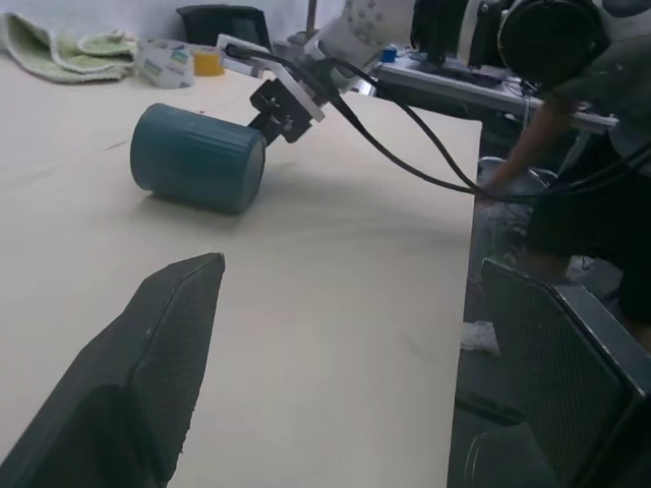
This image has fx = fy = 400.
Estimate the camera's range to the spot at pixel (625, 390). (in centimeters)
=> 5.7
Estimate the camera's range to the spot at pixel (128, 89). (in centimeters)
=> 58.1
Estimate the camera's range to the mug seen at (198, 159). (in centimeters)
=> 31.7
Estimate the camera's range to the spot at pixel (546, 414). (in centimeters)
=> 7.2
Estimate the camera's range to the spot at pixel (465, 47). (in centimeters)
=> 30.4
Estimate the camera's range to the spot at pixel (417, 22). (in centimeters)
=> 31.1
